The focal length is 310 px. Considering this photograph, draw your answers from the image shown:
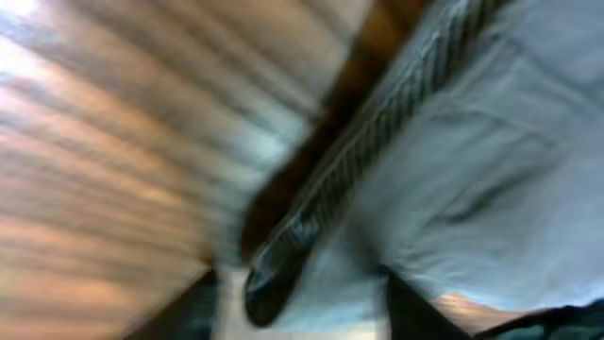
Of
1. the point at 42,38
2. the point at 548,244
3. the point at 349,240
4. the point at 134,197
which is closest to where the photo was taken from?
the point at 42,38

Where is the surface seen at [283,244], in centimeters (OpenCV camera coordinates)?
(-0.5, 2.0, 8.6)

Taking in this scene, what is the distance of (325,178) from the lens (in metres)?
0.072

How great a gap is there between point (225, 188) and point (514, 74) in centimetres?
6.9

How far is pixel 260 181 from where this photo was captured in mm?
72

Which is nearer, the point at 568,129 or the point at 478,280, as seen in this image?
the point at 568,129

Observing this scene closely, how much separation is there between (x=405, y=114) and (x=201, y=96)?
4.1 cm

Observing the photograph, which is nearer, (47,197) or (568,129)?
(47,197)

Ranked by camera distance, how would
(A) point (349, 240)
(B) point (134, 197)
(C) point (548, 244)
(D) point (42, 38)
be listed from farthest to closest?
(C) point (548, 244) → (A) point (349, 240) → (B) point (134, 197) → (D) point (42, 38)

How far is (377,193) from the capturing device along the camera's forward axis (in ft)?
0.268

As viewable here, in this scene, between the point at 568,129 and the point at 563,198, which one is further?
the point at 563,198

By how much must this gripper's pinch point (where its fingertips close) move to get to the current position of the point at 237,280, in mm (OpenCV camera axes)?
(-21, 3, 9)

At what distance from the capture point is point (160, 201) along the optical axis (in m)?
0.069

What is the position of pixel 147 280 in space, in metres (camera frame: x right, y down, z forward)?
(-0.047, 0.033, 0.092)

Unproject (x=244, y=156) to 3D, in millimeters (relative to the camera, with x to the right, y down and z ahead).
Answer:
(-12, -3, 65)

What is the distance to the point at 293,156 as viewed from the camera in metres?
0.068

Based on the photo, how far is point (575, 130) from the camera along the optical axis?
85 mm

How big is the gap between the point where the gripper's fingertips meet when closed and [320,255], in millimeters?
10

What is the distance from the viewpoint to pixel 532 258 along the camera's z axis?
0.144 m

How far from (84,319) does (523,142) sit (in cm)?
14.5

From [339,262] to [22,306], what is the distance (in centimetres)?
9.2

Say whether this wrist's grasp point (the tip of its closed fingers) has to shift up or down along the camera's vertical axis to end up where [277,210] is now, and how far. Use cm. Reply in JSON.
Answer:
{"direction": "up", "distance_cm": 2.3}

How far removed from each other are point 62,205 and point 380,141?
0.068 m

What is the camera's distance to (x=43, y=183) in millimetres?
57

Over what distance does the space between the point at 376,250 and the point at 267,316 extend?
45mm

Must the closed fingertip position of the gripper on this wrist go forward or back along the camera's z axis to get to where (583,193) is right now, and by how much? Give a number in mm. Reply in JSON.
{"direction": "forward", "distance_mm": 18}

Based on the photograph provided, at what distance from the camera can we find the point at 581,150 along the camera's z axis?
0.093 meters
